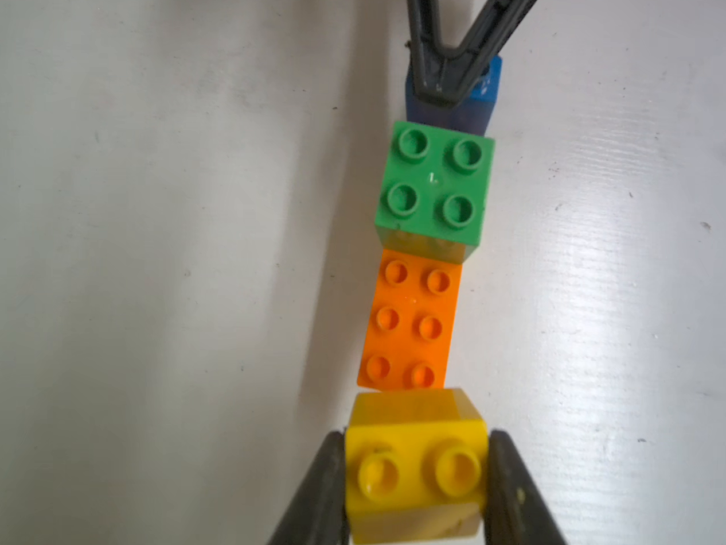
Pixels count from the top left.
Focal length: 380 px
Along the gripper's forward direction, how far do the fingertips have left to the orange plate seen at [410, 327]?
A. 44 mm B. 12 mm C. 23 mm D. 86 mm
A
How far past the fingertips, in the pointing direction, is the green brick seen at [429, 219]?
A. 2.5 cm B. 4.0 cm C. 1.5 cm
B
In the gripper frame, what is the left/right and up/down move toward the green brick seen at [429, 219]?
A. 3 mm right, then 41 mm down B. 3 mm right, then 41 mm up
B
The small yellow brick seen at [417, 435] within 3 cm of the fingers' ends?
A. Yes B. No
A
